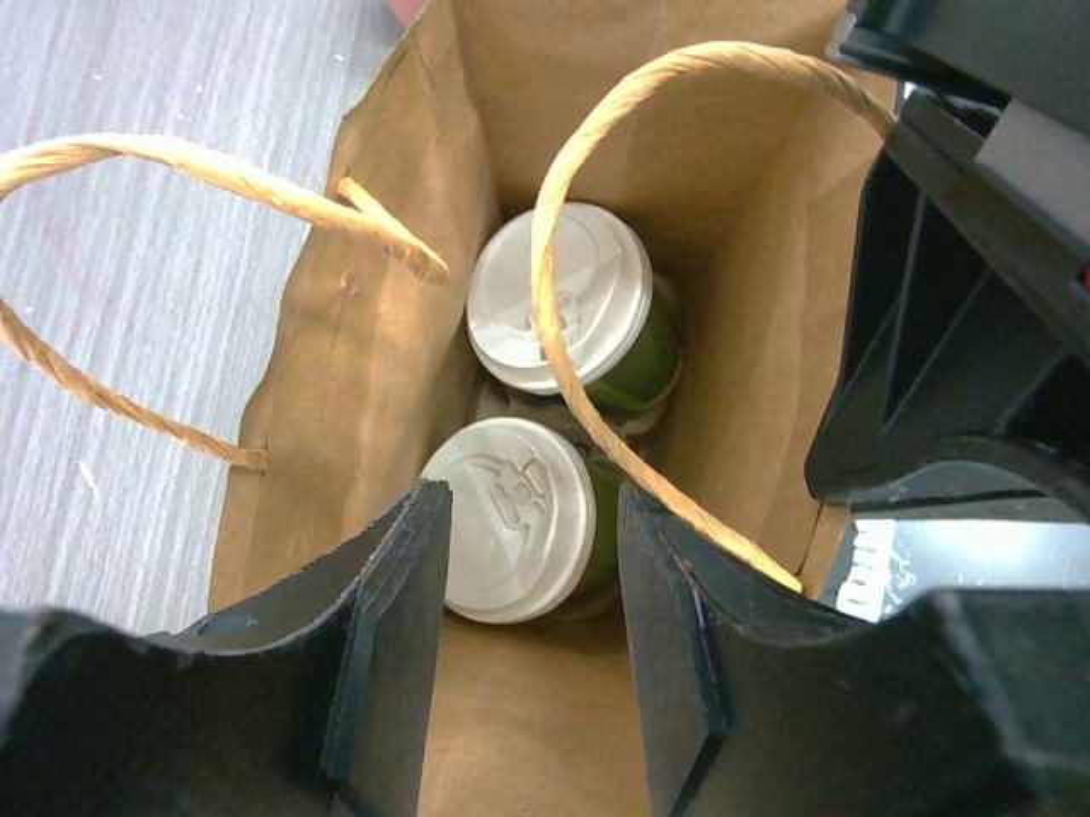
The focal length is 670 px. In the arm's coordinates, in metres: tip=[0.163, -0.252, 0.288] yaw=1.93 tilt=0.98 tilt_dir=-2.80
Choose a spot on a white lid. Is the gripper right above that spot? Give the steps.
White lid: at (520, 480)
Going straight down, the gripper lands at: (525, 489)
Error right in the picture ≈ -0.002 m
Error up in the picture ≈ 0.004 m
Picture right, in the arm's axes = (cos(yaw), sin(yaw)) = (cos(1.93), sin(1.93)) = (-0.352, 0.936)
Picture up, in the arm's axes = (-sin(yaw), cos(yaw)) = (-0.936, -0.352)
Move = error right × picture right + error up × picture up = -0.002 × (-0.352, 0.936) + 0.004 × (-0.936, -0.352) = (-0.003, -0.003) m
New position = tip + move = (0.163, -0.252) + (-0.003, -0.003) = (0.160, -0.255) m
Distance to move = √((-0.003)² + (-0.003)²) = 0.004 m
Lined up (within 0.02 m)? 0.004 < 0.02, so yes
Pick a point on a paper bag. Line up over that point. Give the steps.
Paper bag: at (736, 171)
Going straight down, the gripper lands at: (525, 489)
Error right in the picture ≈ 0.080 m
Error up in the picture ≈ 0.120 m
Picture right, in the arm's axes = (cos(yaw), sin(yaw)) = (cos(1.93), sin(1.93)) = (-0.352, 0.936)
Picture up, in the arm's axes = (-sin(yaw), cos(yaw)) = (-0.936, -0.352)
Move = error right × picture right + error up × picture up = 0.080 × (-0.352, 0.936) + 0.120 × (-0.936, -0.352) = (-0.140, 0.033) m
New position = tip + move = (0.163, -0.252) + (-0.140, 0.033) = (0.023, -0.219) m
Distance to move = √((-0.140)² + 0.033²) = 0.144 m
Lined up before moving (within 0.02 m)? 0.144 ≥ 0.02, so no
